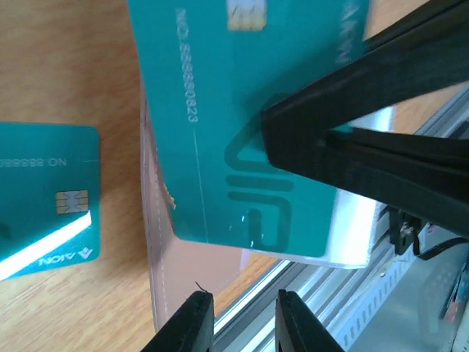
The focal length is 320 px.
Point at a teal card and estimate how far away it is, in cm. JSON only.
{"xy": [218, 59], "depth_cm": 7.5}
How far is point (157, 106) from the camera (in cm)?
8.5
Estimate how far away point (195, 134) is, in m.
0.088
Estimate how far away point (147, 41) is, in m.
0.075
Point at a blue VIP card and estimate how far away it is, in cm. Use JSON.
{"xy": [40, 167], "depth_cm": 10.9}
